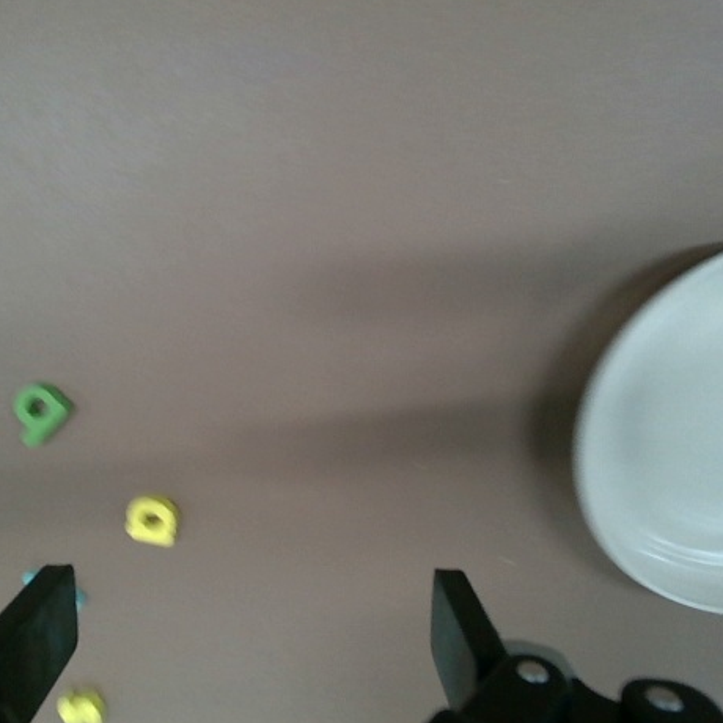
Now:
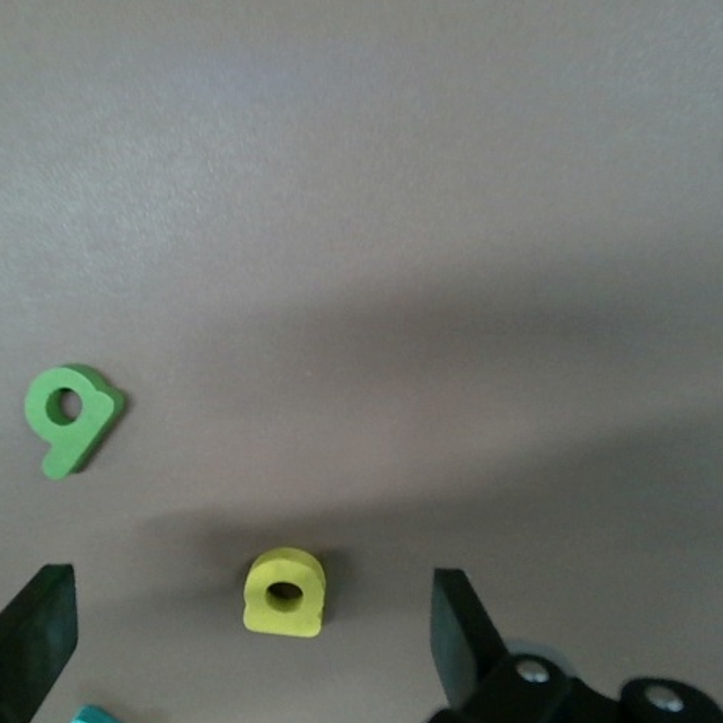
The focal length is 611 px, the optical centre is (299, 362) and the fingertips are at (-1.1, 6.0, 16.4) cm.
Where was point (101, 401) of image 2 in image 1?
[59, 408]
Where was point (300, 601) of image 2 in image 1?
[162, 526]
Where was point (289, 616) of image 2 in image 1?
[156, 534]
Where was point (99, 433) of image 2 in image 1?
[57, 425]
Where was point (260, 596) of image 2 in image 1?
[139, 521]
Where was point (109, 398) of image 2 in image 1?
[63, 407]
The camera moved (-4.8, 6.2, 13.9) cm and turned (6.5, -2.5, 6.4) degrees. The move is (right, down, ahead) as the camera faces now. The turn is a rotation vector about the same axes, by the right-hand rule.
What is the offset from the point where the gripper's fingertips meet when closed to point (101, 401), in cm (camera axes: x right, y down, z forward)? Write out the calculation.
Match in image 1: (59, 408)
Lens distortion: small
Corrected for the turn = (59, 408) rotated by (-6.5, 2.5, -6.4) degrees = (96, 502)
Shift in y = 502 - 401 = 101 px
Pixels from centre = 502 - 362 = 140 px
Depth = (focal length * move down - pixels from centre * move ahead) / shift = (611 * 6.2 - 140 * 13.9) / 101 = (3788.2 - 1946) / 101 = 1842.2 / 101 = 18.2 cm
Right of the camera = (x - centre x) * depth / focal length = (101 - 299) * 18.2 / 611 = -5.9 cm
Down from the camera = (y - centre y) * depth / focal length = (401 - 362) * 18.2 / 611 = 1.2 cm
Offset = (right, down, depth) - fingertips = (-5.9, 1.2, 18.2) - (-1.1, 6.0, 16.4) = (-4.8, -4.8, 1.8) cm
Is that point where the fingertips would close? no
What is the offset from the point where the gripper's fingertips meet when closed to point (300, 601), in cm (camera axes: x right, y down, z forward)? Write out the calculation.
Match in image 1: (162, 526)
Lens distortion: small
Corrected for the turn = (162, 526) rotated by (-6.5, 2.5, -6.4) degrees = (208, 615)
Shift in x = 208 - 300 = -92 px
Pixels from centre = 208 - 299 = -91 px
Depth = (focal length * move right - pixels from centre * move ahead) / shift = (611 * (-4.8) - (-91) * 13.9) / (-92) = (-2932.8 - (-1264.9)) / (-92) = -1667.9 / (-92) = 18.1 cm
Right of the camera = (x - centre x) * depth / focal length = (300 - 299) * 18.1 / 611 = 0.0 cm
Down from the camera = (y - centre y) * depth / focal length = (601 - 362) * 18.1 / 611 = 7.1 cm
Offset = (right, down, depth) - fingertips = (0.0, 7.1, 18.1) - (-1.1, 6.0, 16.4) = (1.1, 1.1, 1.7) cm
Is that point where the fingertips would close? no
